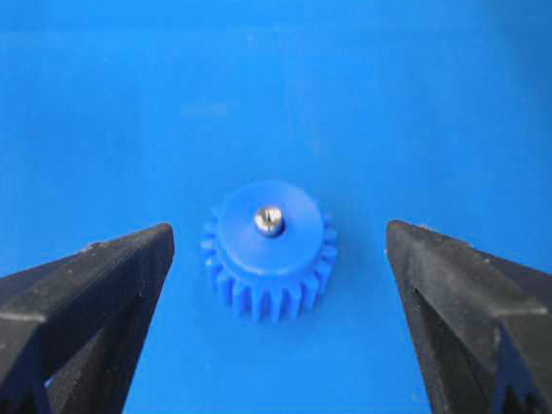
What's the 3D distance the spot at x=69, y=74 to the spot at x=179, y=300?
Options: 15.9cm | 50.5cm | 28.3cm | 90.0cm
15.9cm
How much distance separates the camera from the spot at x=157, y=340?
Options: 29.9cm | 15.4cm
29.9cm
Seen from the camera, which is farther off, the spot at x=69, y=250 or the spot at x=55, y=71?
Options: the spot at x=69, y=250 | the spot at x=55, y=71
the spot at x=55, y=71
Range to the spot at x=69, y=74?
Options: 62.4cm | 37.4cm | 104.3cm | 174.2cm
37.4cm
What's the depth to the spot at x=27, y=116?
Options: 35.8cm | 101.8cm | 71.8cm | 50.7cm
35.8cm
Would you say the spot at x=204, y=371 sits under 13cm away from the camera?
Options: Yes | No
No
